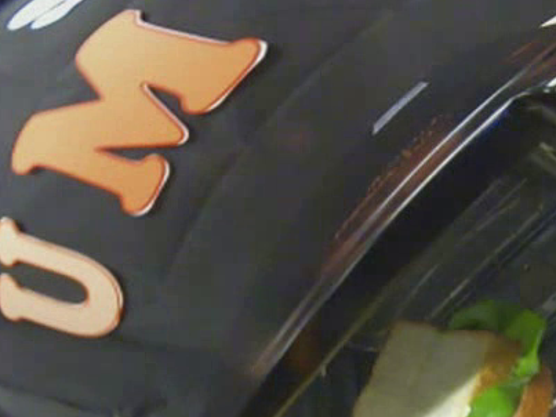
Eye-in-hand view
Estimate the distance between the camera and the toaster oven near (454, 167).
The camera is separated from the toaster oven near (454, 167) by 11.2cm.
Could you work out the distance between the surface at (444, 151) and the toaster oven near (454, 167)?
Measured in 3D, the distance from the surface at (444, 151) to the toaster oven near (454, 167) is 0.6cm.
Let me know the depth of the surface at (444, 151).
The camera sees the surface at (444, 151) at a depth of 11.4cm.
Depth check: which is nearer the camera, the surface at (262, 376) or the surface at (464, 214)?
From the camera's viewpoint, the closer of the surface at (262, 376) and the surface at (464, 214) is the surface at (464, 214).
